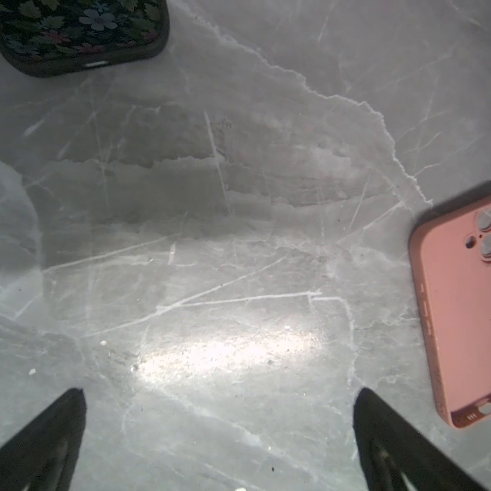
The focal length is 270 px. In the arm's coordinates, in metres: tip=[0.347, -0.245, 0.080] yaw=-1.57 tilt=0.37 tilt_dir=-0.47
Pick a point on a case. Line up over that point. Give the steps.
Case: at (474, 306)
Spot straight below the gripper: (198, 324)
Error right in the picture ≈ 0.195 m
Error up in the picture ≈ -0.001 m
Picture right, in the arm's axes = (cos(yaw), sin(yaw)) = (cos(-1.57), sin(-1.57)) = (0.001, -1.000)
Picture up, in the arm's axes = (-sin(yaw), cos(yaw)) = (1.000, 0.001)
Move = error right · picture right + error up · picture up = 0.195 · (0.001, -1.000) + (-0.001) · (1.000, 0.001) = (-0.001, -0.195) m
Goal = tip + move = (0.347, -0.245) + (-0.001, -0.195) = (0.346, -0.440) m
Distance to move = √((-0.001)² + (-0.195)²) = 0.195 m
Lined up before moving (within 0.02 m)? 0.195 ≥ 0.02, so no
